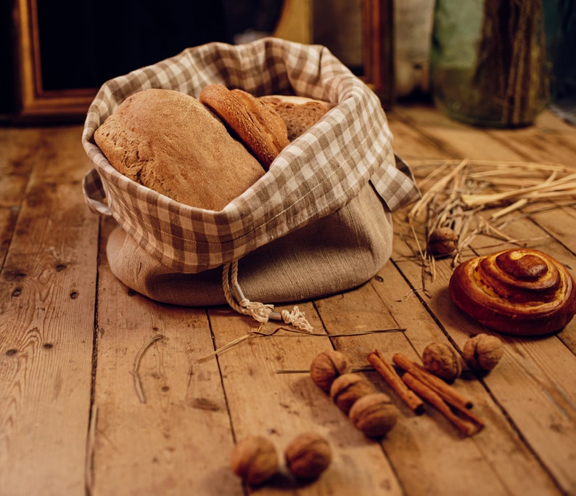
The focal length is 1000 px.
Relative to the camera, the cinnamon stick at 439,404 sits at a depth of 32in.
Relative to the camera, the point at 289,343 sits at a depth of 36in.
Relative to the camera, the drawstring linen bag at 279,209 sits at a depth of 36in.
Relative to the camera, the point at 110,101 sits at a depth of 41in.
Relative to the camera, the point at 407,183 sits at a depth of 41in.
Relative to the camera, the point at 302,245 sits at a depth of 38in.
